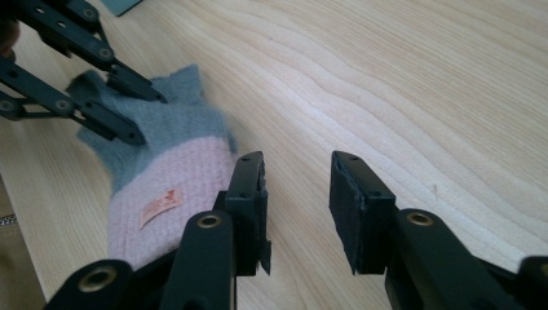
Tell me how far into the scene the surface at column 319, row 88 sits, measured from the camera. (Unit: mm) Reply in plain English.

The camera sees the surface at column 319, row 88 at a depth of 203 millimeters.

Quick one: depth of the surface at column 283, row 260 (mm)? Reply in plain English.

The estimated depth of the surface at column 283, row 260 from the camera is 160 millimeters.

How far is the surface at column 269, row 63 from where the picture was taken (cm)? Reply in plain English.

The distance from the camera to the surface at column 269, row 63 is 22.0 centimeters.

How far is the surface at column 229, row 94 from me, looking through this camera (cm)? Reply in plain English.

From the viewpoint of this photo, the surface at column 229, row 94 is 21.4 centimeters away.

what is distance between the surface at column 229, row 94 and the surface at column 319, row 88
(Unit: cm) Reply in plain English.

The direct distance between the surface at column 229, row 94 and the surface at column 319, row 88 works out to 6.8 centimeters.

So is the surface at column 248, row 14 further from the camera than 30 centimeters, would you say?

No.

